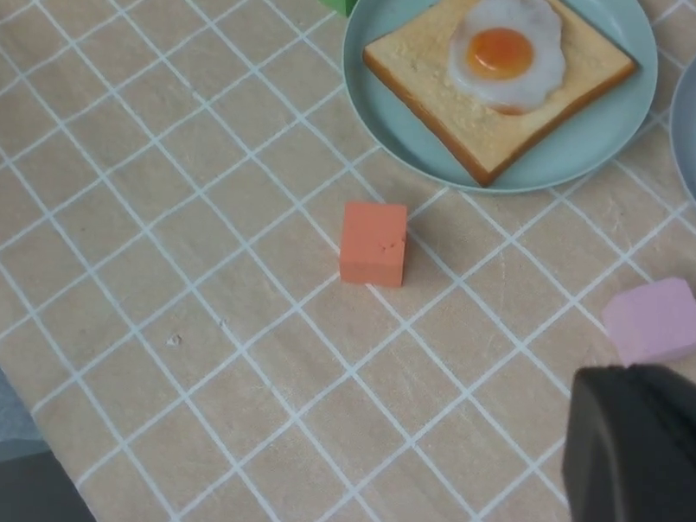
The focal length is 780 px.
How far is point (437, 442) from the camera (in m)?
0.408
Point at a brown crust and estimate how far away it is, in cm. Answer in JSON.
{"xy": [482, 174], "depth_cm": 45.0}
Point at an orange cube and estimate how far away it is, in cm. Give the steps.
Location: (374, 221)
Opposite edges: (369, 283), (376, 203)
Span in the image = √((376 - 369)² + (283 - 203)²) = 80 px
Physical span ≈ 4.5 cm
Depth = focal length × physical span / span in the image = 780 × 4.5 / 80 = 43.9 cm
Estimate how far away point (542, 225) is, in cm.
45.0
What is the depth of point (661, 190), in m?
0.453
